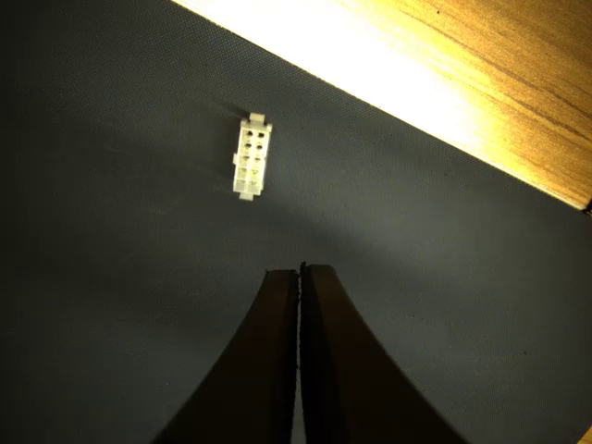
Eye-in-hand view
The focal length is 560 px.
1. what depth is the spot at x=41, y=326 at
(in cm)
21.0
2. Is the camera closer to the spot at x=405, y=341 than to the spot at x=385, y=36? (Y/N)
N.
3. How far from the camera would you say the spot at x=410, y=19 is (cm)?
19.7
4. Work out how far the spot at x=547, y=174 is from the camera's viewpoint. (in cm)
22.0
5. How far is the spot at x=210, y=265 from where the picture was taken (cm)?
20.9
